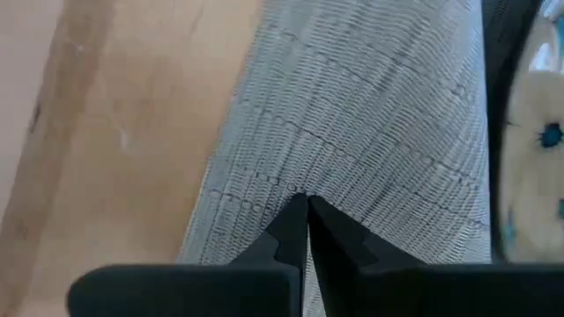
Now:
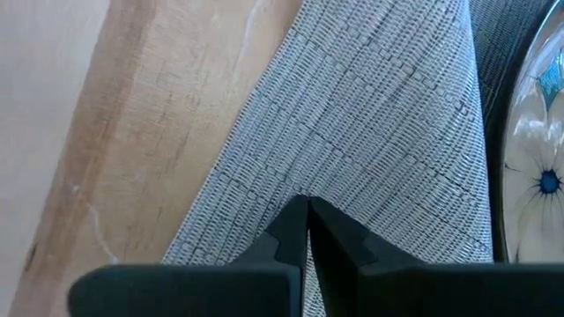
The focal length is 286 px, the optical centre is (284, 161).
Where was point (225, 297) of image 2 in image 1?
on the gripper
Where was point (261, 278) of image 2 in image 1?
on the gripper
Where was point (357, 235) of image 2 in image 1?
on the gripper
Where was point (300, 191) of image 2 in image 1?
moved
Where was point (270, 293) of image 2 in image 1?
on the gripper
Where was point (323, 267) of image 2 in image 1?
on the gripper
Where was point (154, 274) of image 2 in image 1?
on the gripper
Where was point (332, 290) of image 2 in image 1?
on the gripper
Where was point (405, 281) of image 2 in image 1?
on the gripper
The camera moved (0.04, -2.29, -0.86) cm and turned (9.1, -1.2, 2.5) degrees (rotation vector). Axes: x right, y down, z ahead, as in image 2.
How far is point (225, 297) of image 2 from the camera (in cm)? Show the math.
Match in image 1: it moves with the camera, so can't triangulate
Depth by eye ≈ 3.4 cm
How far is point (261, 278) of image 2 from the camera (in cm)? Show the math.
Match in image 1: it moves with the camera, so can't triangulate
Depth by eye ≈ 3.4 cm
